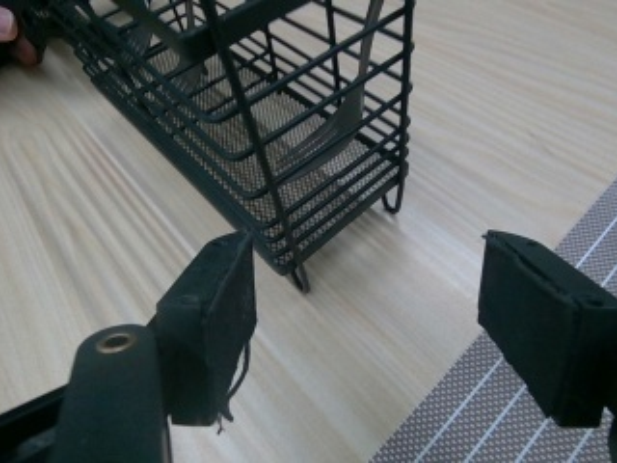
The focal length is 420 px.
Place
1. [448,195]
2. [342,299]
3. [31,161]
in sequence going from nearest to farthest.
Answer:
1. [342,299]
2. [448,195]
3. [31,161]

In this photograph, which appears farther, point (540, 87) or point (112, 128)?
point (112, 128)

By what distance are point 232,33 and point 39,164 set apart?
24.1 centimetres

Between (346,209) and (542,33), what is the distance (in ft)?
0.73

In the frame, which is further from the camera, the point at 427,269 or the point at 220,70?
the point at 220,70

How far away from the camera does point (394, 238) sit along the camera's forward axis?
8.30 inches

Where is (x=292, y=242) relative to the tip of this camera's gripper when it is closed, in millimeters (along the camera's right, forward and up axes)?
(-21, 50, 2)

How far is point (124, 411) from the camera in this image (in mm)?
53

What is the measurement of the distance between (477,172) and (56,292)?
231mm

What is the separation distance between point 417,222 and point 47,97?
0.951 feet

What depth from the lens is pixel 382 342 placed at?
18.2 cm

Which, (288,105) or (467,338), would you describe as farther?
(288,105)

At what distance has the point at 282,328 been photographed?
19.2 centimetres

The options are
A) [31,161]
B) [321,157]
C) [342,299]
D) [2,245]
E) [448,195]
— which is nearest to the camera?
[321,157]

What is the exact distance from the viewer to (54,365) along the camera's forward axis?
7.78 inches

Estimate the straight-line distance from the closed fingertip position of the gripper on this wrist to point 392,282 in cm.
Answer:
9.0

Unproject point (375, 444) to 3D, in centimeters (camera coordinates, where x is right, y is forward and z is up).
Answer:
(2.6, 16.0, -8.2)

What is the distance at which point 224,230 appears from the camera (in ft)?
0.75

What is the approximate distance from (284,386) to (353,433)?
0.03 meters

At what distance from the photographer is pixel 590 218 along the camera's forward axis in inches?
7.87

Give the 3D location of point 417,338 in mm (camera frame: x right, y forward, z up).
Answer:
(48, 180, -47)

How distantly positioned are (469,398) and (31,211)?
259mm

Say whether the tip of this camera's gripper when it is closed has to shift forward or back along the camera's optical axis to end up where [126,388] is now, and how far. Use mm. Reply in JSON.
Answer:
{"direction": "back", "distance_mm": 54}

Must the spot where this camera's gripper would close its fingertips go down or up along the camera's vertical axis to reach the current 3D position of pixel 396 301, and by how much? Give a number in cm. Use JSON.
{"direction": "down", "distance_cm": 2.6}

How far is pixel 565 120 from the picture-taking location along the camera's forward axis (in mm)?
239

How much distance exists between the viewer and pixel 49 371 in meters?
0.20

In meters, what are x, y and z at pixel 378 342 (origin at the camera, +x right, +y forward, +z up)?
(0.031, 0.182, -0.049)
